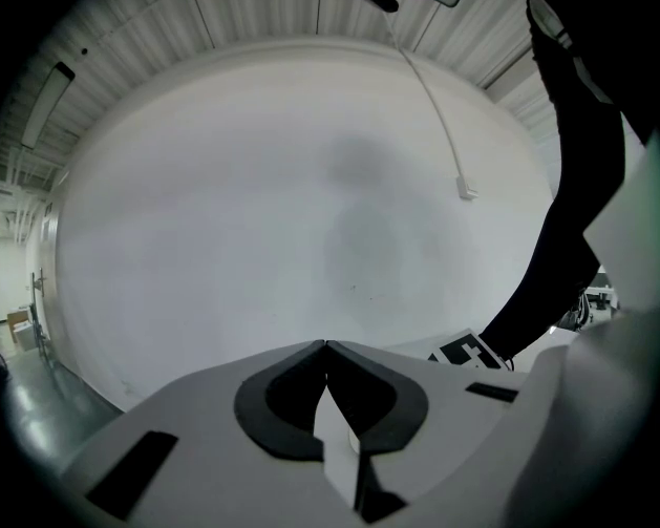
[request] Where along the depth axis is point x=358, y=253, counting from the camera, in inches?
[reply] Its depth is about 15.5 in.
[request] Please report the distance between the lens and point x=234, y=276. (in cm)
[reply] About 36.7 cm.
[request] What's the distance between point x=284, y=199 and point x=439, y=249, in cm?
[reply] Close to 45.9 cm.
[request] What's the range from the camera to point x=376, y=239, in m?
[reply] About 0.399 m.
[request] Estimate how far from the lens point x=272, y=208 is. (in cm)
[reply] Close to 37.4 cm.
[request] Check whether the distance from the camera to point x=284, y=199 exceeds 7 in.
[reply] yes
